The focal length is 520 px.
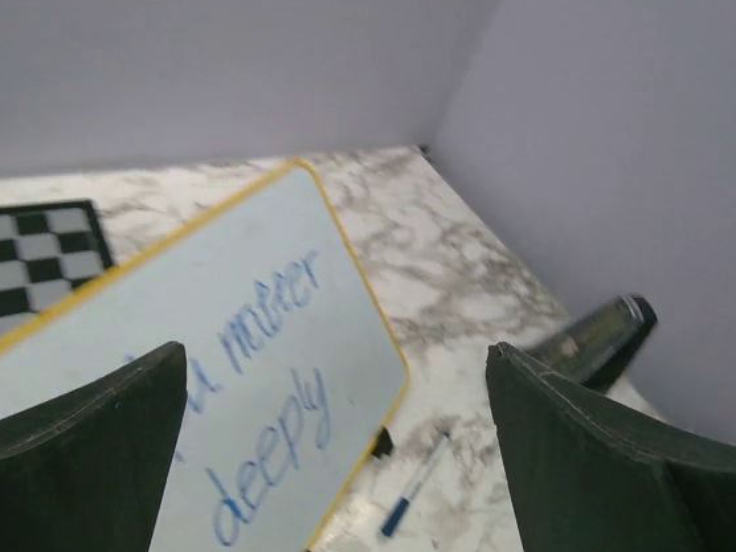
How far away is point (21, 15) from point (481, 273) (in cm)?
65.5

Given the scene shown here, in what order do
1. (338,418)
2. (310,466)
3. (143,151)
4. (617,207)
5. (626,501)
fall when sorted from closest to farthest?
(626,501)
(310,466)
(338,418)
(143,151)
(617,207)

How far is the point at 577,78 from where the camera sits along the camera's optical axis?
0.778m

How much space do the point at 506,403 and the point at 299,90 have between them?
2.408 ft

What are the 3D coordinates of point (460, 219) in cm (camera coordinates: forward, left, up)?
(89.2, -15.7, 9.7)

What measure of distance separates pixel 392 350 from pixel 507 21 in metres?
0.606

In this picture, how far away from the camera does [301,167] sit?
0.501m

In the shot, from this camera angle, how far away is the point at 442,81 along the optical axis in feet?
3.069

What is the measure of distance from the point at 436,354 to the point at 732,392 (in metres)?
0.403

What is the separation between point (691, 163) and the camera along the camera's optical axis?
0.676m

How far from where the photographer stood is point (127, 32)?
593 millimetres

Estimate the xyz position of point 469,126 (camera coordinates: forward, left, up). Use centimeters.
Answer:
(96.3, -18.6, 27.5)

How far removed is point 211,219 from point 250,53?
0.385 meters

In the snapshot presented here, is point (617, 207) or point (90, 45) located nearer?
point (90, 45)

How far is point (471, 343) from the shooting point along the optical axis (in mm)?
700

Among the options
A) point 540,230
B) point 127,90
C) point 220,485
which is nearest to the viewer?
point 220,485

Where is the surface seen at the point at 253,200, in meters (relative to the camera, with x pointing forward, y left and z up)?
(0.445, 0.098, 0.064)

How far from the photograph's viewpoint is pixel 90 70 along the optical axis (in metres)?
0.600

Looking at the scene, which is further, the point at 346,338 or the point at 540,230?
the point at 540,230

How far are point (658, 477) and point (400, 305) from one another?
643 mm

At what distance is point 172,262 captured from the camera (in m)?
0.371

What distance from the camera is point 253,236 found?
0.438 metres
